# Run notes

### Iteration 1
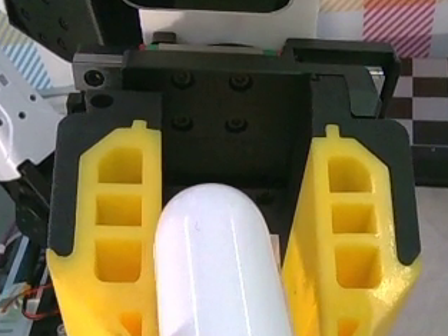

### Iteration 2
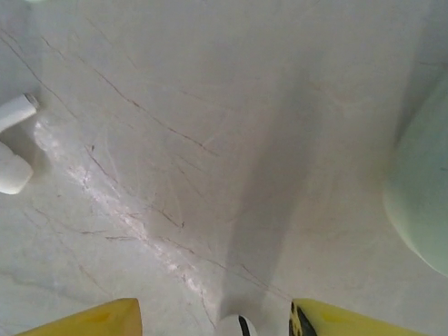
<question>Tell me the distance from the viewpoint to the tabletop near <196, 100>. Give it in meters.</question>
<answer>0.104</answer>
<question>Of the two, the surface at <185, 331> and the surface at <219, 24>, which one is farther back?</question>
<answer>surface at <185, 331></answer>
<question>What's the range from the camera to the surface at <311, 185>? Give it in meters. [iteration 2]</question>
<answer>0.108</answer>
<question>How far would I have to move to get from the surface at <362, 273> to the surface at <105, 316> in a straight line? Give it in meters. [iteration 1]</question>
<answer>0.061</answer>
